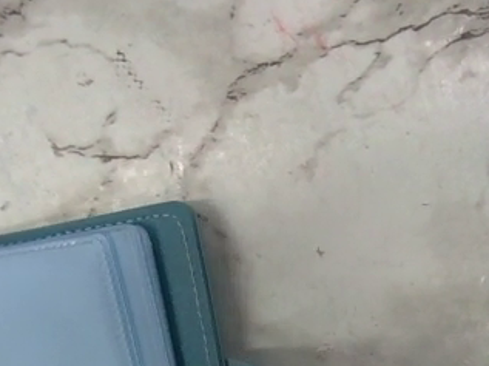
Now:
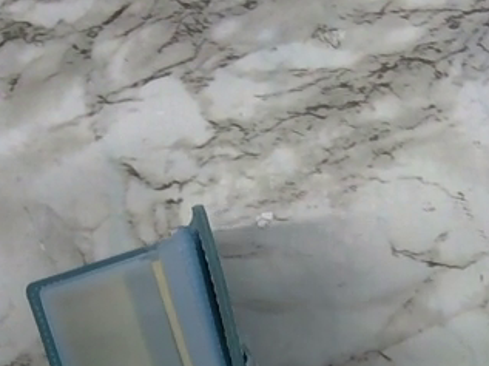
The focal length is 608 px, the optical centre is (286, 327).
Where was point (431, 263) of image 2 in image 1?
[105, 157]
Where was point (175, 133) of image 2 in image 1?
out of view
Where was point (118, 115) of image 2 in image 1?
out of view
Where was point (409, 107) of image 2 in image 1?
out of view
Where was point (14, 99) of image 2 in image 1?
out of view
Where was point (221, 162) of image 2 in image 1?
out of view
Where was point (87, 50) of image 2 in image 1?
out of view
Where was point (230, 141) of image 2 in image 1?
out of view
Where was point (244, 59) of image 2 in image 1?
out of view
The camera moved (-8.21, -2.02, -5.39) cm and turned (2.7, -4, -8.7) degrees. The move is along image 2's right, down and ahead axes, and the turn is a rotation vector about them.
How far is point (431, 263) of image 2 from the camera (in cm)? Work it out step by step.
Match in image 1: (105, 157)
Lens distortion: small
Without the rotation = (105, 157) rotated by (-2.7, 4, 8.7) degrees = (177, 169)
Shift in x = 177 - 431 = -254 px
Pixels from centre = 177 - 286 = -109 px
Depth = (focal length * move right - pixels from centre * move ahead) / shift = (608 * (-8.21) - (-109) * (-5.39)) / (-254) = (-4991.68 - 587.51) / (-254) = -5579.19 / (-254) = 22.0 cm
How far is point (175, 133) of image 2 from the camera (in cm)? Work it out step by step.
Match in image 1: out of view, so can't triangulate
Depth by eye ~ 23.4 cm
